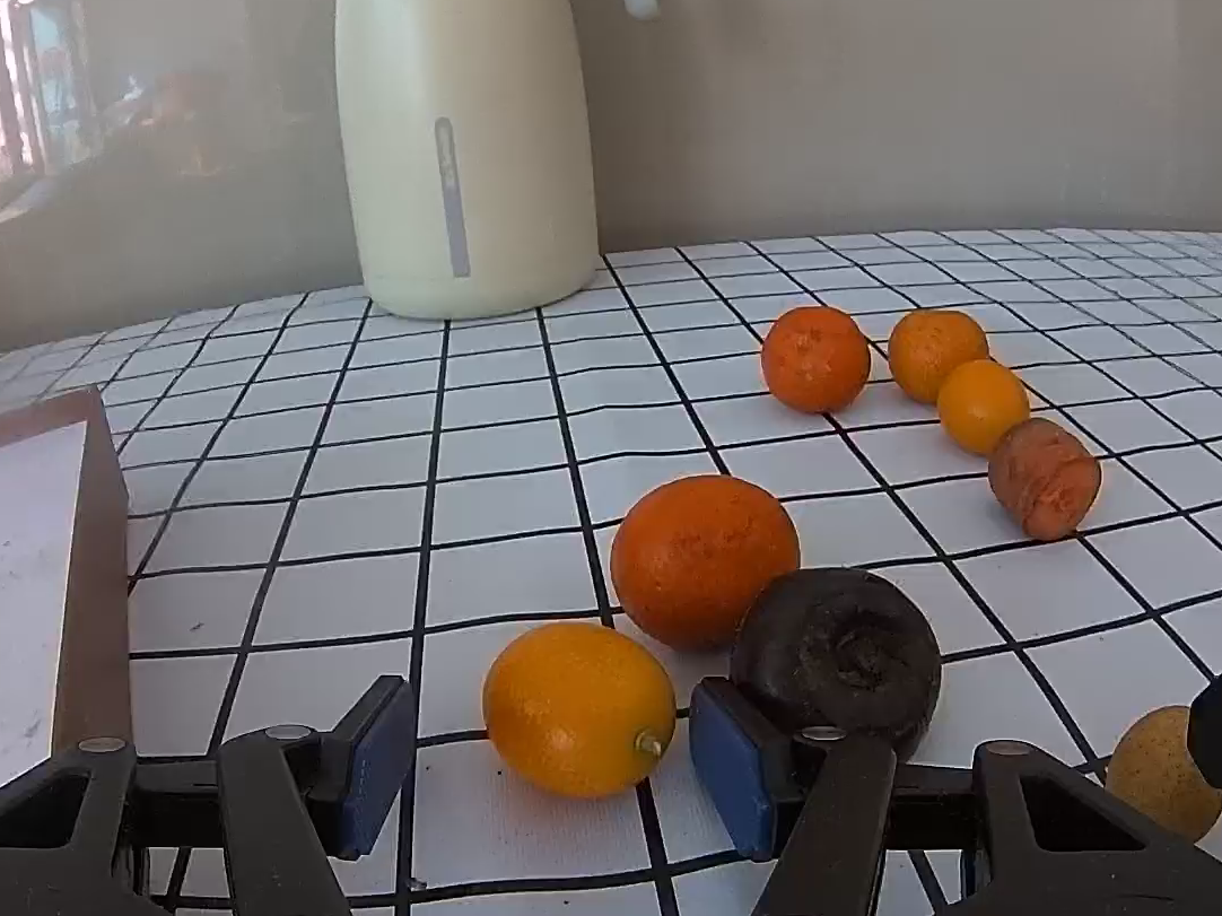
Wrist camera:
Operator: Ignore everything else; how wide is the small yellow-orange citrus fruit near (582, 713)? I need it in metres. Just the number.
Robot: 0.034
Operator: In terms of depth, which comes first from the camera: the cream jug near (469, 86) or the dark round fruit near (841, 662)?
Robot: dark round fruit
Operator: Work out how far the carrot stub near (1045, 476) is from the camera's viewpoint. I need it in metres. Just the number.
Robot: 0.200
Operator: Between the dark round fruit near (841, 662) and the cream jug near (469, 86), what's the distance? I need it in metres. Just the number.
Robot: 0.324
